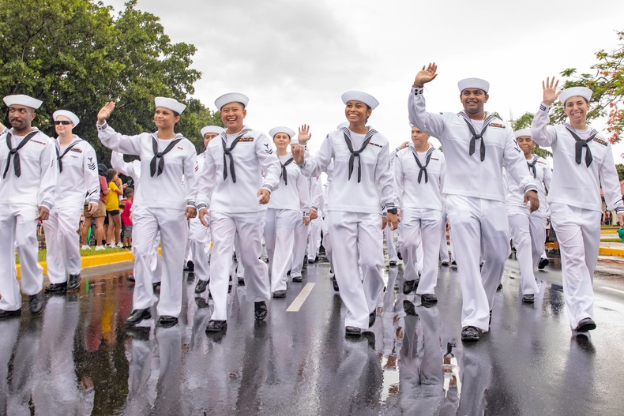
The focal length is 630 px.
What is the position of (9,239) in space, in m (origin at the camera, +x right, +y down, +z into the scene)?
(-3.23, 0.34, 6.58)

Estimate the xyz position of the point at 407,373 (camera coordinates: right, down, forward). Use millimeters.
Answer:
(644, 1118, 4308)

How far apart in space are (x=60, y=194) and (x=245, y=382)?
559cm

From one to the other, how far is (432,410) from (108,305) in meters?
4.72

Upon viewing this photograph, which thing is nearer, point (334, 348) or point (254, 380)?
point (254, 380)

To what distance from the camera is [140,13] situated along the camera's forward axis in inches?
1318

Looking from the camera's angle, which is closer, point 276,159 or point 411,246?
point 276,159

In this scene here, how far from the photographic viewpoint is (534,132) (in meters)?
6.47

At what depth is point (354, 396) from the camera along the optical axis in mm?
3765

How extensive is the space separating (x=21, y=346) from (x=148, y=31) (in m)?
34.0

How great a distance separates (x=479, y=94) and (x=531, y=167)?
3.99 metres

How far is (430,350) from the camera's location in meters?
5.08

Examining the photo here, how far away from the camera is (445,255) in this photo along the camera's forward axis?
1318 centimetres

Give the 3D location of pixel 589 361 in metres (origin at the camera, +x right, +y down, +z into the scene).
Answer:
(2.05, 1.14, 4.79)

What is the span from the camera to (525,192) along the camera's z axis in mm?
6183

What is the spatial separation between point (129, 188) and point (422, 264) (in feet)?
30.9

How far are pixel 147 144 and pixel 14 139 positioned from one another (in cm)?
155

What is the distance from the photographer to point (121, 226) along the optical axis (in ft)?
58.9

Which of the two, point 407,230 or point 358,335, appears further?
point 407,230

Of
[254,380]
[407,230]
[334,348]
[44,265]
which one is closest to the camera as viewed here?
[254,380]

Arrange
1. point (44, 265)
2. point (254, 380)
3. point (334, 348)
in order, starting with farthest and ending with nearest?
point (44, 265) → point (334, 348) → point (254, 380)

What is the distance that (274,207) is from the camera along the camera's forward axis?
361 inches

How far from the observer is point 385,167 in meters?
6.16
